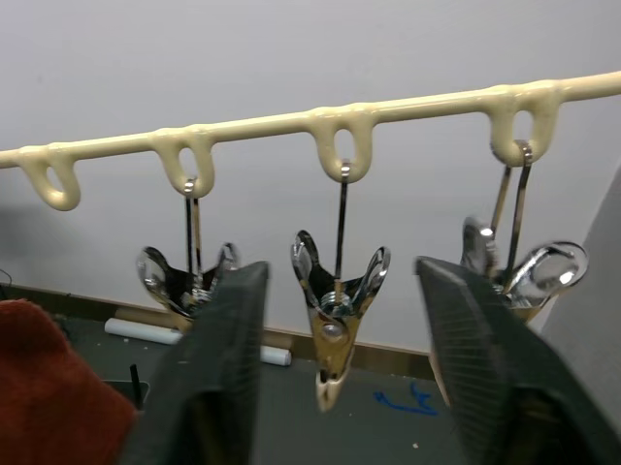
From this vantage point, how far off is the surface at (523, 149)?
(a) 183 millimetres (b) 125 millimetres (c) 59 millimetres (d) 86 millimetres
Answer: (b) 125 millimetres
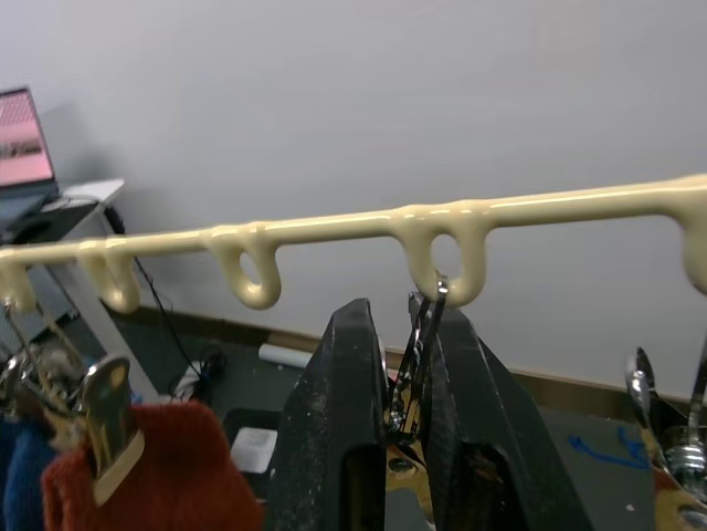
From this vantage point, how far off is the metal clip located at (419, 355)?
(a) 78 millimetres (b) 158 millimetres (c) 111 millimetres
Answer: (a) 78 millimetres
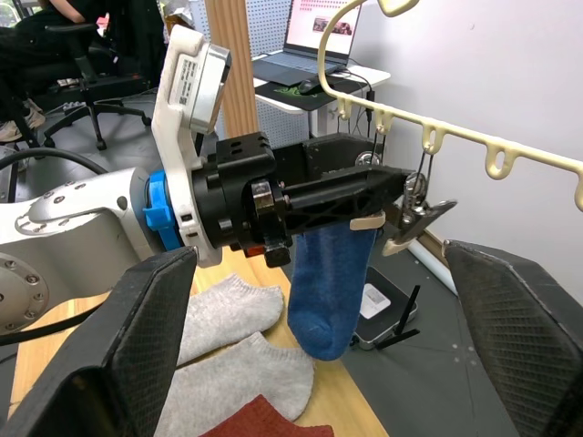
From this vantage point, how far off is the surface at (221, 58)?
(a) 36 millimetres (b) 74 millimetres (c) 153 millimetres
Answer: (c) 153 millimetres
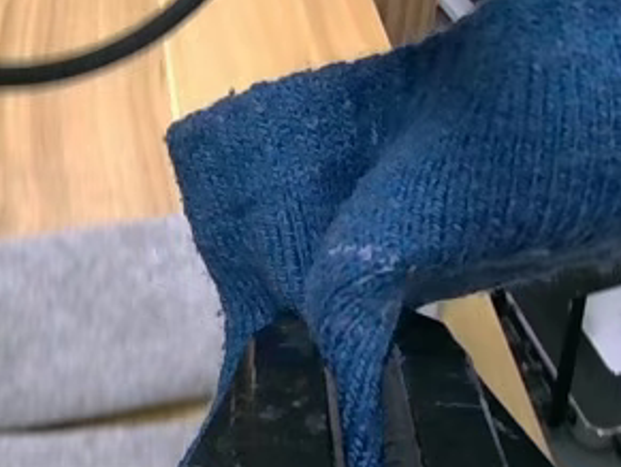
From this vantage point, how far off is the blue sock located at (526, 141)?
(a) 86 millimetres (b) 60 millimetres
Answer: (a) 86 millimetres
